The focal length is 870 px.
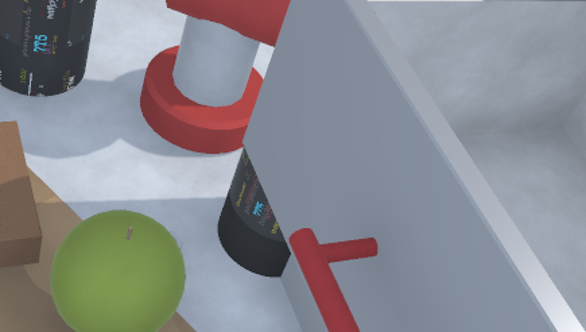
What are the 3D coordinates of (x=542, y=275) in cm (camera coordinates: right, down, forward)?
(8.2, 3.6, 29.3)

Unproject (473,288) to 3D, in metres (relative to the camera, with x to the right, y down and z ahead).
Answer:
(0.063, 0.043, 0.312)

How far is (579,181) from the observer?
0.55 m

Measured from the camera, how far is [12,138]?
60.7 cm

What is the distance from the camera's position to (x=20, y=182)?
1.912 feet

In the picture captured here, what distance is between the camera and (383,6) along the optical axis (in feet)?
1.42

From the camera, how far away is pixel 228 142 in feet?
2.25

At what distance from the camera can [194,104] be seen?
2.219 ft

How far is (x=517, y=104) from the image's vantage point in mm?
542

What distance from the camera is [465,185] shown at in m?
0.31

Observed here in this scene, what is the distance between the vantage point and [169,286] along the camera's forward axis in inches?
20.59
